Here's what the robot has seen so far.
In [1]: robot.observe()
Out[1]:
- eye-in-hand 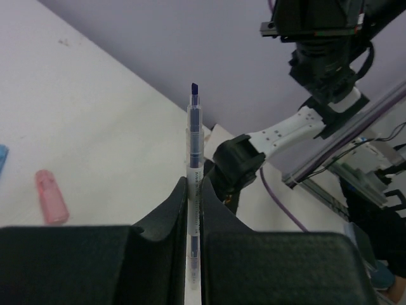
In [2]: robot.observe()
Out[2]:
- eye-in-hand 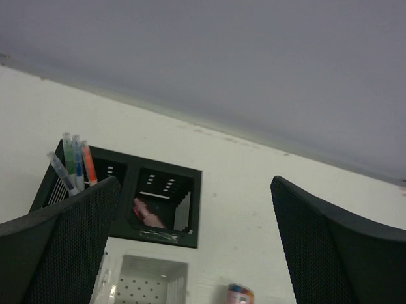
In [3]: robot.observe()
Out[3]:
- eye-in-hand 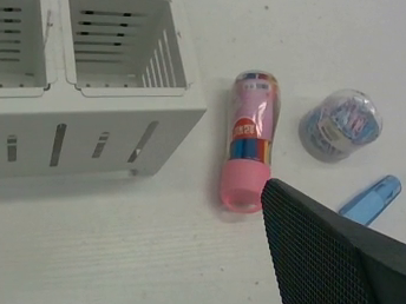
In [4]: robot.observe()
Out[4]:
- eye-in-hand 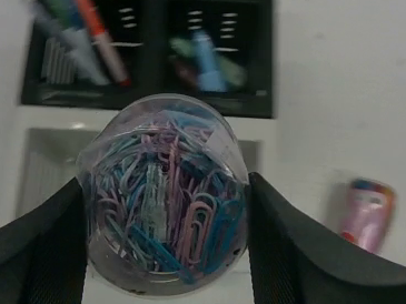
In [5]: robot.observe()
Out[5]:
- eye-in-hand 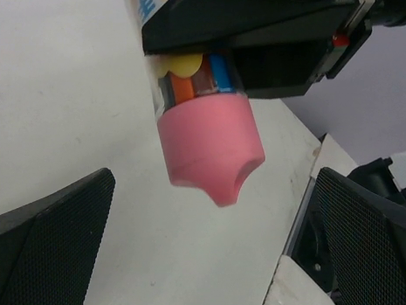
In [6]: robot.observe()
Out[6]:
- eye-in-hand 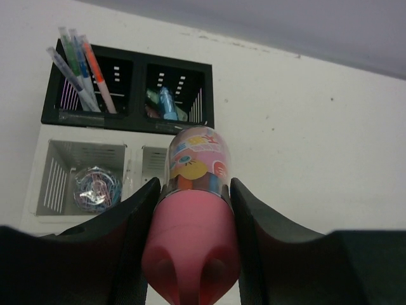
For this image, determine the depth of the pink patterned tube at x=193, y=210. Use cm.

11.2 cm.

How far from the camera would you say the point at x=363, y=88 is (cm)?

60.3 cm.

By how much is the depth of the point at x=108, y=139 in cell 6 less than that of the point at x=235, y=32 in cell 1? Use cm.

38.0 cm.

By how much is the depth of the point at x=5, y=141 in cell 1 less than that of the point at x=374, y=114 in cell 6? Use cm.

22.5 cm.

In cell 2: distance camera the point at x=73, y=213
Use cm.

10.0 cm.

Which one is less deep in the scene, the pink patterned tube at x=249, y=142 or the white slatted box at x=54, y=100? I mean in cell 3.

The white slatted box.

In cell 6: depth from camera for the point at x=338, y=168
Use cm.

50.1 cm.

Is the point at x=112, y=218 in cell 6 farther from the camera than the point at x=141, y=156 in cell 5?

Nope.

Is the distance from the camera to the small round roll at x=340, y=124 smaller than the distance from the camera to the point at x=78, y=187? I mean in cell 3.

Nope.

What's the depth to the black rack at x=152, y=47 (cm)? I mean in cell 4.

32.0 cm.

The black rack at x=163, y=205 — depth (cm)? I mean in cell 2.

41.4 cm.

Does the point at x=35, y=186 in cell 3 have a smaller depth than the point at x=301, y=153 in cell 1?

Yep.

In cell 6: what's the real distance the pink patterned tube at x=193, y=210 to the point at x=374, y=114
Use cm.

63.2 cm.

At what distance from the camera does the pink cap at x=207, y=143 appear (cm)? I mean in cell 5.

12.8 cm.

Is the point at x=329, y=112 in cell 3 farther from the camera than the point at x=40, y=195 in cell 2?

Yep.

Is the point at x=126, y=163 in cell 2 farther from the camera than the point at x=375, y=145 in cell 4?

Nope.

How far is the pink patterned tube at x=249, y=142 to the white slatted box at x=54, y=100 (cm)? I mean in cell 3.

19.9 cm.

